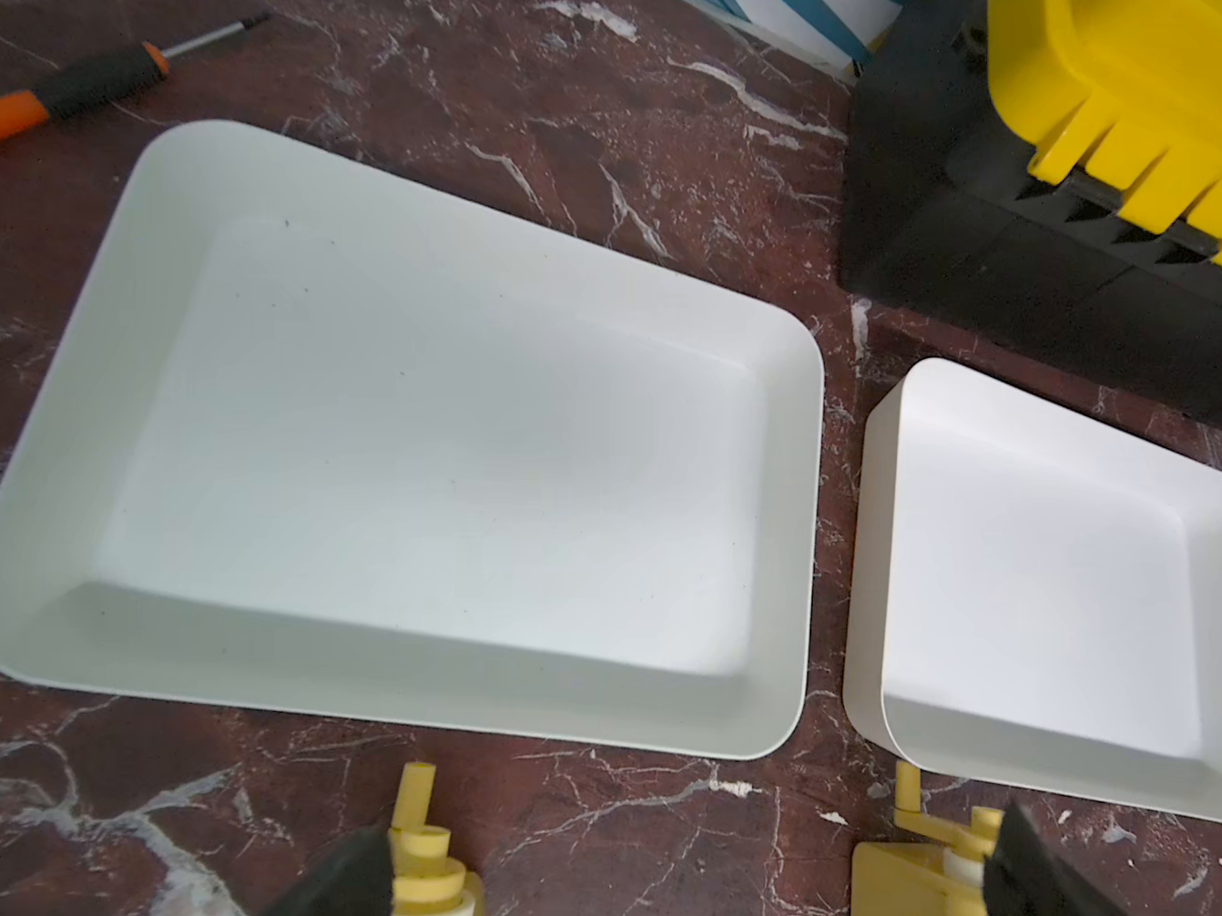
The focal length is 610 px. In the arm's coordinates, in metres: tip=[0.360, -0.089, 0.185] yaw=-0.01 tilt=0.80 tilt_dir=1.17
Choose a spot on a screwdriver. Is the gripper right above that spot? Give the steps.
Screwdriver: at (119, 72)
Going straight down, the gripper lands at: (530, 745)
Offset right in the picture: about -0.176 m
Offset up in the picture: about 0.241 m
Picture right, in the arm's axes = (cos(yaw), sin(yaw)) = (cos(-0.01), sin(-0.01)) = (1.000, -0.010)
Picture up, in the arm's axes = (-sin(yaw), cos(yaw)) = (0.010, 1.000)
Move = offset right * picture right + offset up * picture up = -0.176 * (1.000, -0.010) + 0.241 * (0.010, 1.000) = (-0.174, 0.243) m
Target = tip + move = (0.360, -0.089) + (-0.174, 0.243) = (0.186, 0.154) m
Length of the move = sqrt((-0.174)^2 + 0.243^2) = 0.299 m
Lined up (within 0.02 m)? 0.299 >= 0.02, so no
